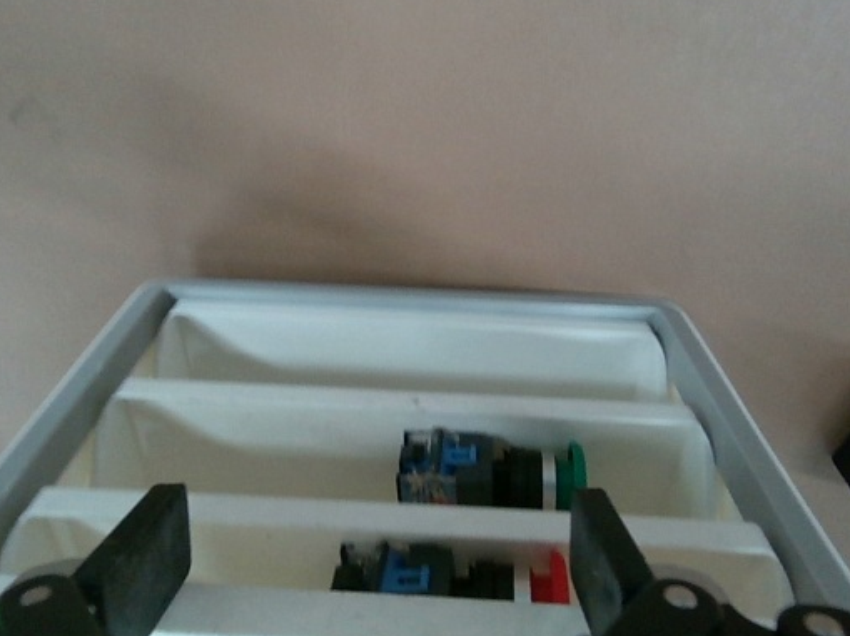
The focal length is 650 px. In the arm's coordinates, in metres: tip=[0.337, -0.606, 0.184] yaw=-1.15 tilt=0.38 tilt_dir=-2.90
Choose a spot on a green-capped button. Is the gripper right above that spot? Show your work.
Green-capped button: at (500, 473)
Going straight down, the gripper lands at: (425, 232)
Error right in the image: about 0.037 m
Error up in the image: about -0.065 m
Image right, in the arm's axes = (cos(yaw), sin(yaw)) = (cos(-1.15), sin(-1.15)) = (0.408, -0.913)
Image up, in the arm's axes = (-sin(yaw), cos(yaw)) = (0.913, 0.408)
Move = error right * image right + error up * image up = 0.037 * (0.408, -0.913) + (-0.065) * (0.913, 0.408) = (-0.044, -0.060) m
Target = tip + move = (0.337, -0.606) + (-0.044, -0.060) = (0.293, -0.666) m
Length of the move = sqrt((-0.044)^2 + (-0.060)^2) = 0.074 m
Lined up (within 0.02 m)? 0.074 >= 0.02, so no
